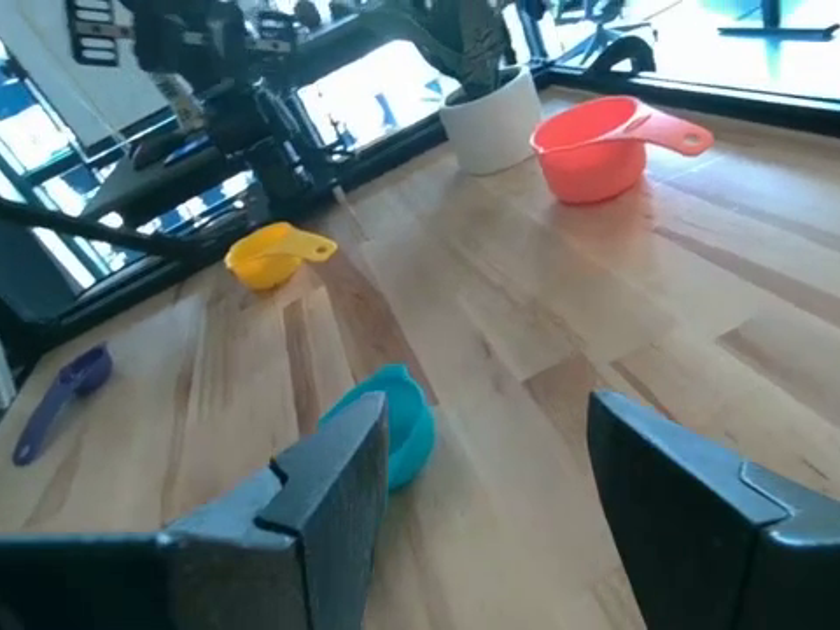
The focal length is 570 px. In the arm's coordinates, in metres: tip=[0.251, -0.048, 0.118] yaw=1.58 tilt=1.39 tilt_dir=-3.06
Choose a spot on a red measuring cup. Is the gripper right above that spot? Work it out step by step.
Red measuring cup: pixel (595, 175)
Going straight down, the gripper lands: below the image
Error right in the image ≈ 0.072 m
Error up in the image ≈ 0.331 m
Image right, in the arm's axes = (cos(yaw), sin(yaw)) = (cos(1.58), sin(1.58)) = (-0.009, 1.000)
Image up, in the arm's axes = (-sin(yaw), cos(yaw)) = (-1.000, -0.009)
Move = error right × image right + error up × image up = 0.072 × (-0.009, 1.000) + 0.331 × (-1.000, -0.009) = (-0.332, 0.069) m
Goal = tip + move = (0.251, -0.048) + (-0.332, 0.069) = (-0.081, 0.021) m
Distance to move = √((-0.332)² + 0.069²) = 0.339 m
Lined up (within 0.02 m)? 0.339 ≥ 0.02, so no
